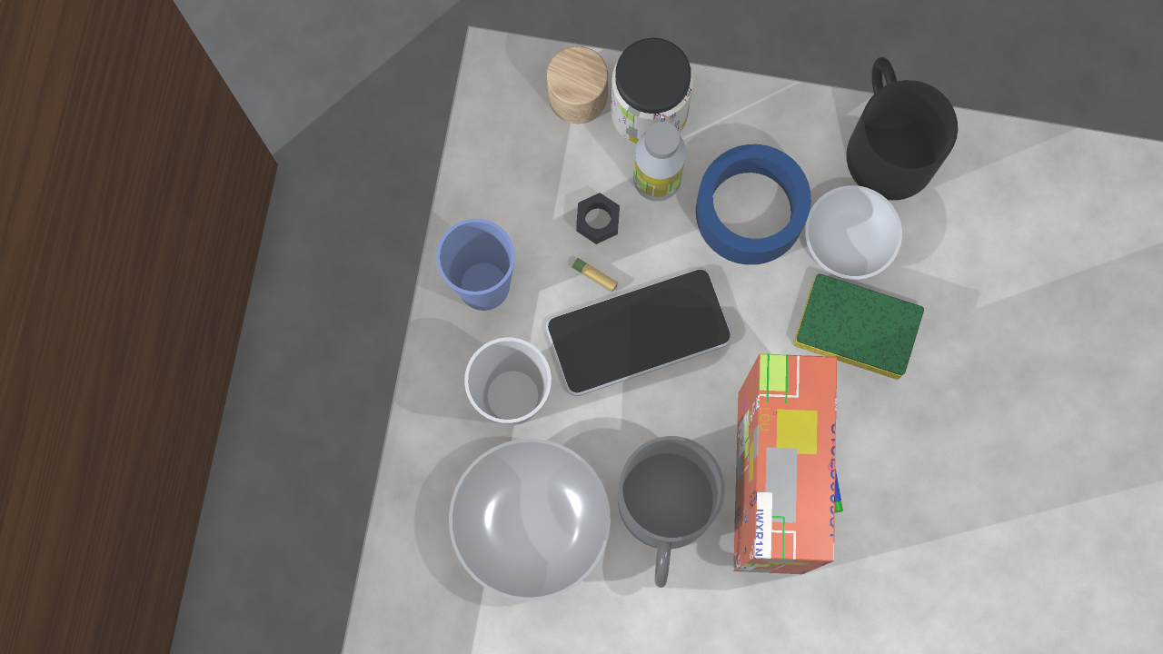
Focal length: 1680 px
Prompt: does the camera sit more than 12ft from the mug at (900, 135)
(A) Yes
(B) No
Response: B

Prompt: does the camera sit more than 10ft from the cup at (477, 262)
(A) Yes
(B) No
Response: B

Prompt: does the camera sit more than 2ft from the nut at (602, 204)
(A) Yes
(B) No
Response: A

Prompt: does the camera sit more than 9ft from point (74, 412)
(A) Yes
(B) No
Response: B

Prompt: does the camera sit more than 10ft from point (484, 45)
(A) No
(B) Yes
Response: A

Prompt: does the camera sit more than 20ft from point (341, 104)
(A) No
(B) Yes
Response: A

